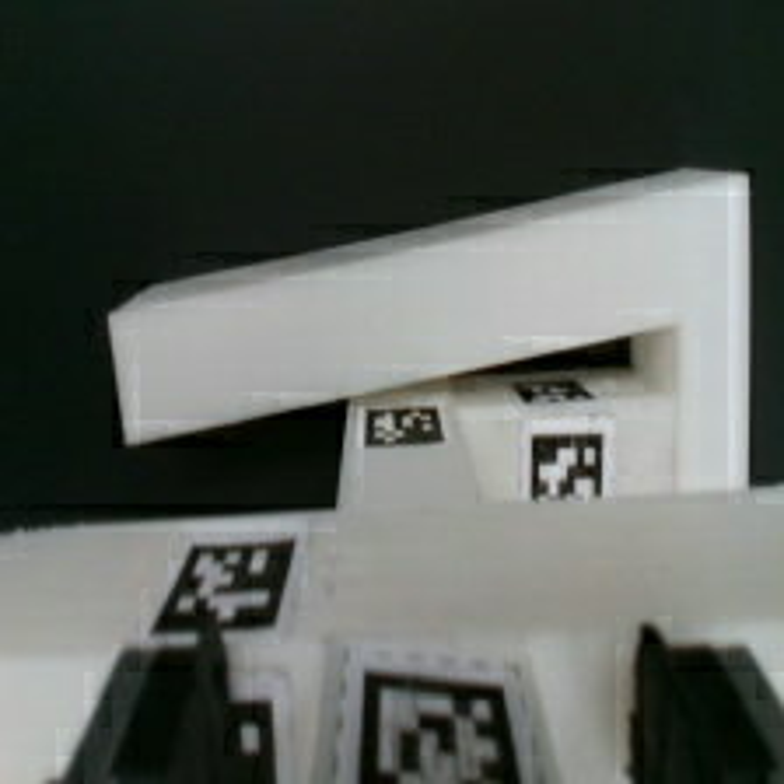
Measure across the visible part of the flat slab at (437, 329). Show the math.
Real size ≈ 17.0 cm
Endpoints: (110, 329), (747, 329)
Apparent size = 747 − 110 = 637 px
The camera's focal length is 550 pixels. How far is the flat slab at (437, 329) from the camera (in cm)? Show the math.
Distance = focal length × real size ÷ apparent size = 550 × 17.0 ÷ 637 = 14.7 cm
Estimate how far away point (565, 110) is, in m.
0.167
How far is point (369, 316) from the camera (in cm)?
14.9
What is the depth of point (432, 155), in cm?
16.7
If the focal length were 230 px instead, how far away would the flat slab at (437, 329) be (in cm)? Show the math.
Distance = focal length × real size ÷ apparent size = 230 × 17.0 ÷ 637 = 6.1 cm
